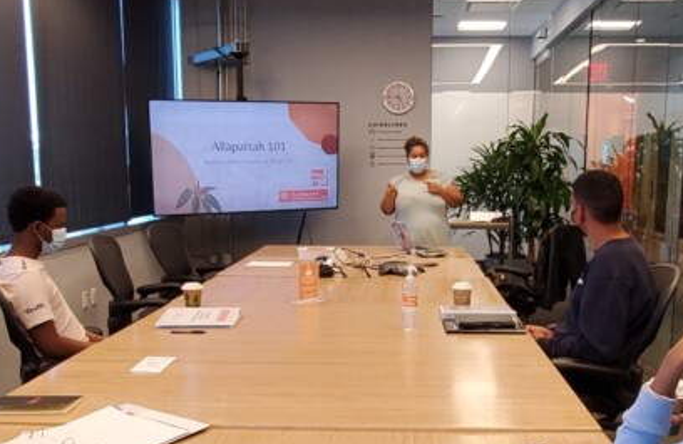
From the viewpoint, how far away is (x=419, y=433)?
5.08 ft

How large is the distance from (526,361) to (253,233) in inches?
201

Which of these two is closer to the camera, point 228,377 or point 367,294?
point 228,377

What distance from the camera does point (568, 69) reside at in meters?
6.99

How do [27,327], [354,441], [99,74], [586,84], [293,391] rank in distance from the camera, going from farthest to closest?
[586,84], [99,74], [27,327], [293,391], [354,441]

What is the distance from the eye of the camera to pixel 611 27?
573cm

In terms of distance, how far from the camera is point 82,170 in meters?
5.04

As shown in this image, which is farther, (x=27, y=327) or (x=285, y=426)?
(x=27, y=327)

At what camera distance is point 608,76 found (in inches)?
228

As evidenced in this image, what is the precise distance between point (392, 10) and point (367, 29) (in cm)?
28

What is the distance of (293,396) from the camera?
5.95 ft

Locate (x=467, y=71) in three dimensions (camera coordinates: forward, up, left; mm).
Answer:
(8454, 1673, -1442)

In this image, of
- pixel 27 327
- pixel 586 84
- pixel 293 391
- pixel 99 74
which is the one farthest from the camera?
pixel 586 84

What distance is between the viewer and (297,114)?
20.8ft

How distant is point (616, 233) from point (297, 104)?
393cm

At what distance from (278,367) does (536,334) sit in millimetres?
1251

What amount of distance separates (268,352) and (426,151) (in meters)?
2.97

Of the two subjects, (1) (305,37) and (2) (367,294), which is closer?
(2) (367,294)

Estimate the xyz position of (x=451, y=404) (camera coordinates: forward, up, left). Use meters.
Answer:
(1.74, -0.45, -0.27)

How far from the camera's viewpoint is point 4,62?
4.11 metres

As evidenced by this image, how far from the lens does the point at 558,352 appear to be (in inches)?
103

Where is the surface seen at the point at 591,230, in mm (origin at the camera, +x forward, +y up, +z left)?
(2860, -41, -983)

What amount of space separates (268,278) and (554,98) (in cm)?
474
